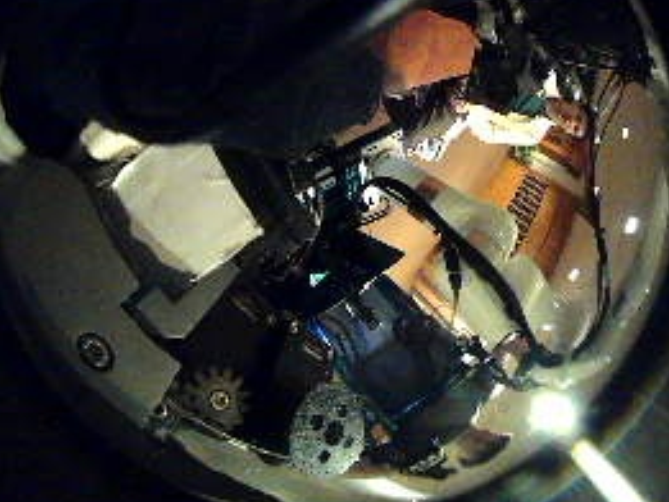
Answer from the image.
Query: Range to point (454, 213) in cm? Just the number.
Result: 29.8
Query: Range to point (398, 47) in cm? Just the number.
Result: 17.1
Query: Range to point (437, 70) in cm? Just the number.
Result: 23.5
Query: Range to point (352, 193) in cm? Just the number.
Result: 43.7
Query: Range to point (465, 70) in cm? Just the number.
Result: 26.8
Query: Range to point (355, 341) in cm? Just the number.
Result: 76.4
